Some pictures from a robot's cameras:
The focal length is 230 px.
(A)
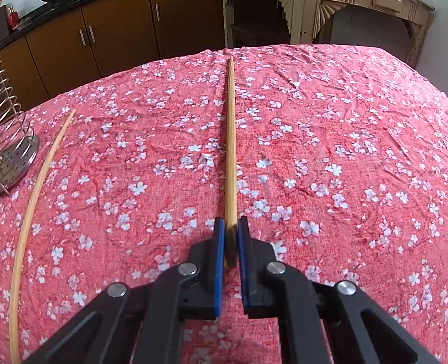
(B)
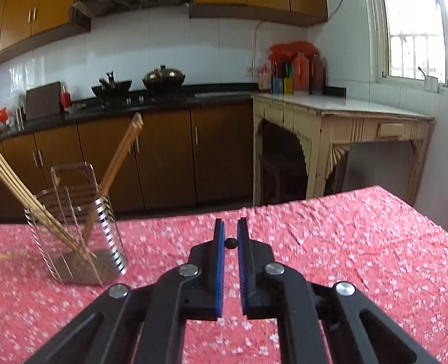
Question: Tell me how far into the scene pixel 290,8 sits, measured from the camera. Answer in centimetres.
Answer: 128.4 cm

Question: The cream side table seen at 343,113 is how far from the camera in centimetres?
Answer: 63.8 cm

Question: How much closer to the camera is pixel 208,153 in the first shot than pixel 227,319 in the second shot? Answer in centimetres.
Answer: 7.2 cm

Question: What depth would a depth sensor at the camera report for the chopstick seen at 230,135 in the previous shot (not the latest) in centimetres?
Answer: 16.9 cm

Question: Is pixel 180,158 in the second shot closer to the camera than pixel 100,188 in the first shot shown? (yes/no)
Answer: No

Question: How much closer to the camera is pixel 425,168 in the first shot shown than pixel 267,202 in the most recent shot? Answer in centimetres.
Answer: 129.0 cm

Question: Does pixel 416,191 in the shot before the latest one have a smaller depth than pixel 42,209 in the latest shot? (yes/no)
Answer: Yes

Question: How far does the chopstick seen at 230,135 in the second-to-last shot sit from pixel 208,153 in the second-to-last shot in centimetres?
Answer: 2.2 cm

